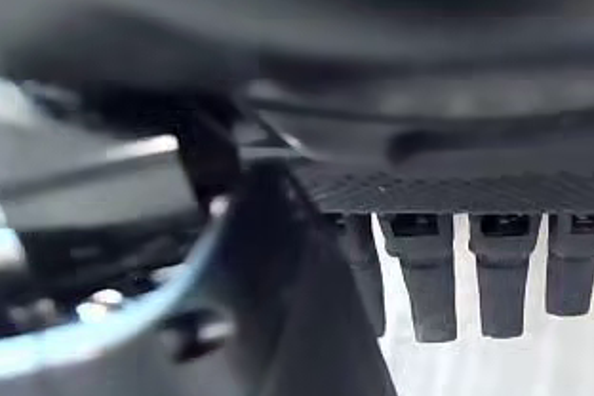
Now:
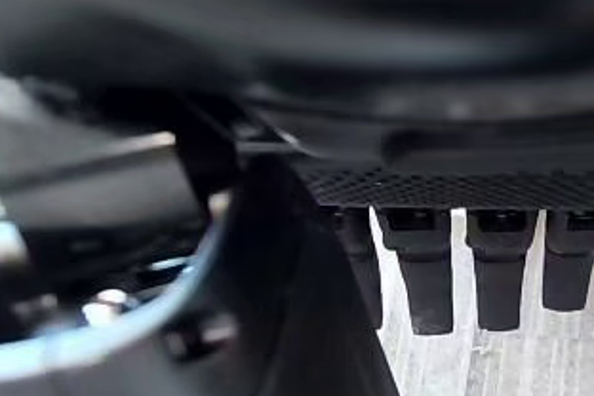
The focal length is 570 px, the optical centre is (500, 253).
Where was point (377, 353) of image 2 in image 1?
on the gripper
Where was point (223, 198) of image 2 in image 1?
on the gripper
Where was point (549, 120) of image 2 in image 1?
on the gripper
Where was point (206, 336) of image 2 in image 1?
on the gripper
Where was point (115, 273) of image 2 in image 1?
on the gripper
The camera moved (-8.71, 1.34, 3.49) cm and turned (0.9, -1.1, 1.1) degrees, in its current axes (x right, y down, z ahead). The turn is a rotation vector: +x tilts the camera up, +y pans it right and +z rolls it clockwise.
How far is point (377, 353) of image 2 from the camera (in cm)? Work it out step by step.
In image 1: it moves with the camera, so can't triangulate
Depth: about 7.8 cm
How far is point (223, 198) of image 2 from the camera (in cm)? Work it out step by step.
In image 1: it moves with the camera, so can't triangulate
Depth: about 5.7 cm
